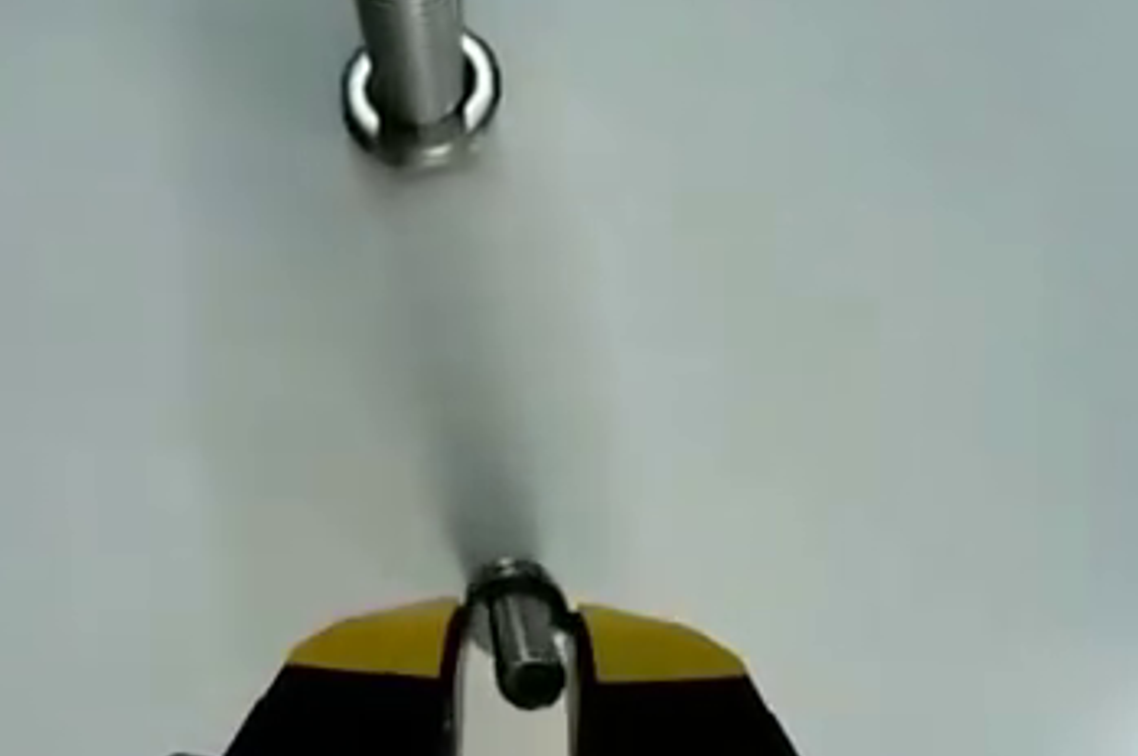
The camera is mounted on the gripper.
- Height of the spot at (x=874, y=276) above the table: 0.0 cm
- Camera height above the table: 14.9 cm
